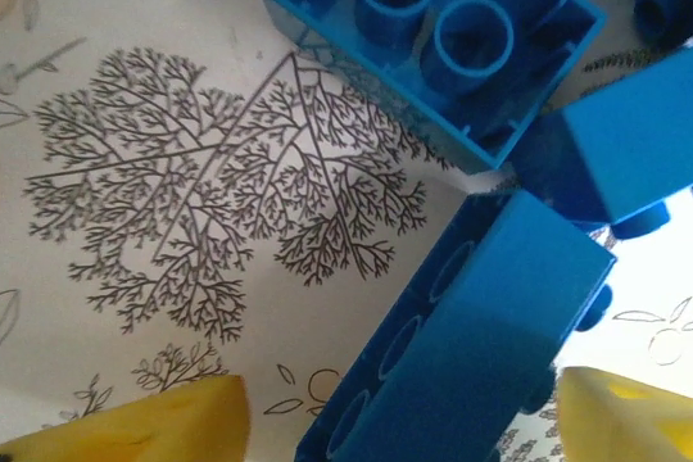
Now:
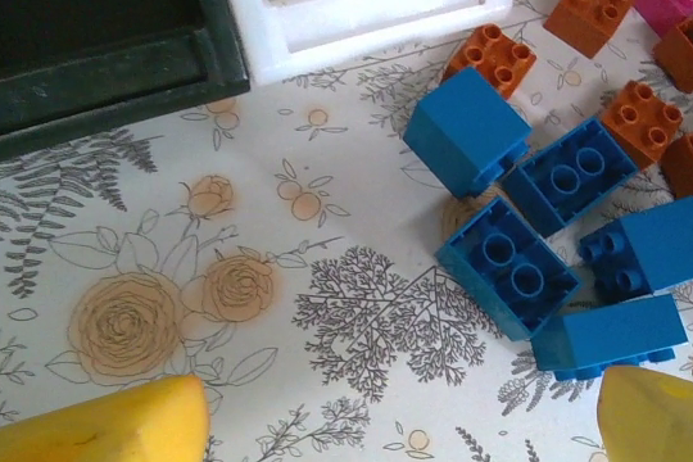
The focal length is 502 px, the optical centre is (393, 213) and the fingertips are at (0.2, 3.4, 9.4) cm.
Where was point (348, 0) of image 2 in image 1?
out of view
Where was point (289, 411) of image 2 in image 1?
[75, 393]
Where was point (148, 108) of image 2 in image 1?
out of view
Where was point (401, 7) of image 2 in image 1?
out of view
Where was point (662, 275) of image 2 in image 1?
out of view
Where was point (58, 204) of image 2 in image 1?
out of view
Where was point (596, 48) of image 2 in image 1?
out of view
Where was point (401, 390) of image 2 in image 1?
[274, 309]
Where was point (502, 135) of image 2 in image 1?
out of view
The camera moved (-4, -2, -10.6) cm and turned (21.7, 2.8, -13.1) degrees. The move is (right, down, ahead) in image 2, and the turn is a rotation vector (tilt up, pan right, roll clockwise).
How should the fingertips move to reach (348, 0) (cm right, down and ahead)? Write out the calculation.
Same point in image 1: out of view, so can't triangulate
Estimated depth ≈ 19.4 cm
Right of the camera = (x - centre x) * depth / focal length = (348 - 393) * 19.4 / 502 = -1.7 cm
Down from the camera = (y - centre y) * depth / focal length = (0 - 213) * 19.4 / 502 = -8.2 cm
Offset = (right, down, depth) - fingertips = (-1.7, -8.2, 19.4) - (0.2, 3.4, 9.4) = (-1.9, -11.6, 10.0) cm
Would closing now pinch that exact spot? no
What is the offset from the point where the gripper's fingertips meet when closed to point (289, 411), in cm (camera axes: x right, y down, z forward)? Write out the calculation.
Same point in image 1: (75, 393)
Lens distortion: small
With the camera's turn undone = (75, 393) rotated by (-21.7, -2.8, 13.1) degrees = (-103, 555)
Parallax in x = -103 - 289 = -392 px
Pixels from centre = -103 - 393 = -496 px
Depth = (focal length * move right - pixels from centre * move ahead) / parallax = (502 * (-4) - (-496) * (-10.6)) / (-392) = (-2008 - 5257.6) / (-392) = -7265.6 / (-392) = 18.5 cm
Right of the camera = (x - centre x) * depth / focal length = (289 - 393) * 18.5 / 502 = -3.8 cm
Down from the camera = (y - centre y) * depth / focal length = (411 - 213) * 18.5 / 502 = 7.3 cm
Offset = (right, down, depth) - fingertips = (-3.8, 7.3, 18.5) - (0.2, 3.4, 9.4) = (-4.0, 3.9, 9.1) cm
Would closing now pinch that exact spot? no
